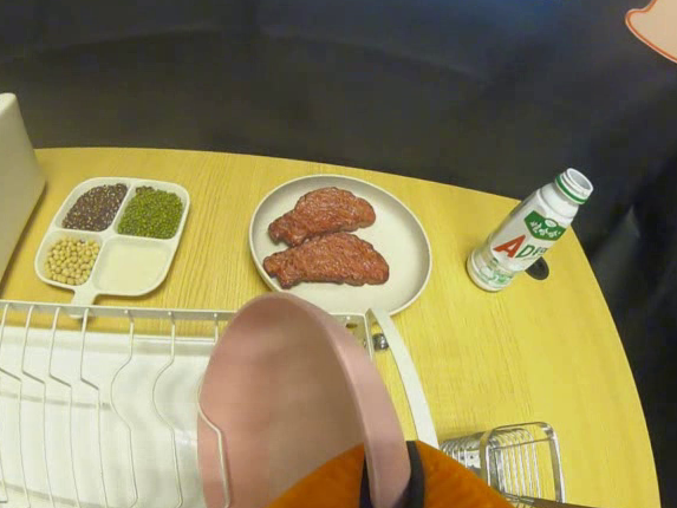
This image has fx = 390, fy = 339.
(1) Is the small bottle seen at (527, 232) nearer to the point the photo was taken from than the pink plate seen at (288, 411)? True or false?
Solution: false
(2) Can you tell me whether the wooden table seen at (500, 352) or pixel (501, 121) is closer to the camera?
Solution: wooden table seen at (500, 352)
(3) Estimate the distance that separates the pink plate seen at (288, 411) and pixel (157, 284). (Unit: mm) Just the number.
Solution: 204
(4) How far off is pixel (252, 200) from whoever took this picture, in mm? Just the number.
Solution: 447
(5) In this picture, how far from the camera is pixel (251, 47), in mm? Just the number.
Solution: 384
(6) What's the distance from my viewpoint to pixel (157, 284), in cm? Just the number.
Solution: 32.9
